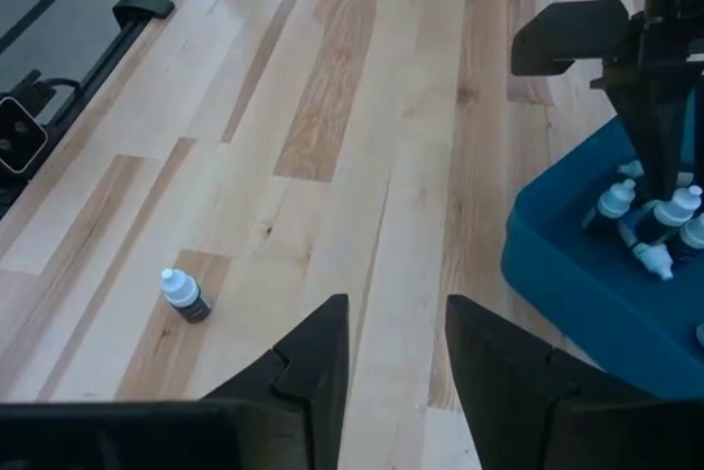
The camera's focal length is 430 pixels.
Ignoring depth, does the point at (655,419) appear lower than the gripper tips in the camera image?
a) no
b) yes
b
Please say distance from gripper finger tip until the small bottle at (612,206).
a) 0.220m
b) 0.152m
a
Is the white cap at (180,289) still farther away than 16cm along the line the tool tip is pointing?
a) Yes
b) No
b
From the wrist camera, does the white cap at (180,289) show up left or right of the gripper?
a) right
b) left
b
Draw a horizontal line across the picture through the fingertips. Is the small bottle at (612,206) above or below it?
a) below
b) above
b
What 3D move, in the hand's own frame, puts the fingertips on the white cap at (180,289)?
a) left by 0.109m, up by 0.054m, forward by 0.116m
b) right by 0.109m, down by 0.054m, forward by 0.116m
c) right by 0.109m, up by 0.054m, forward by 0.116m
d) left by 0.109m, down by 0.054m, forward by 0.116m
d
